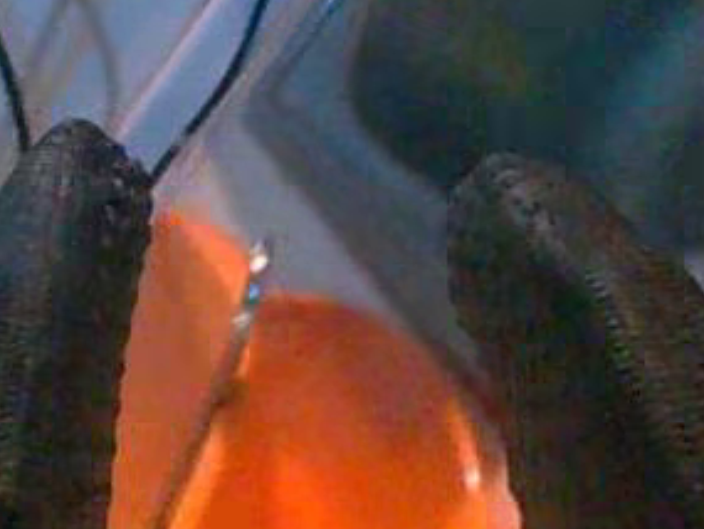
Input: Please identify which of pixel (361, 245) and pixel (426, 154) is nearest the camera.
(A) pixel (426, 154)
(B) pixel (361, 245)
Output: (B)
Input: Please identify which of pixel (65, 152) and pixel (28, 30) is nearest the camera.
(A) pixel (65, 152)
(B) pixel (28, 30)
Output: (A)
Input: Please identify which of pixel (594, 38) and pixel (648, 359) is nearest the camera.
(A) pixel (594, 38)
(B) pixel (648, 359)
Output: (B)
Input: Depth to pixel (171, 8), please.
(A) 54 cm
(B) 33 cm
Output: (A)
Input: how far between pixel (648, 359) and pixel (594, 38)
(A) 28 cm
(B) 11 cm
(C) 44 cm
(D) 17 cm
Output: (C)
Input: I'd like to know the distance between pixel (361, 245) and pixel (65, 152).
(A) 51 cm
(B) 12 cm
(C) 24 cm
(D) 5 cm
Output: (C)
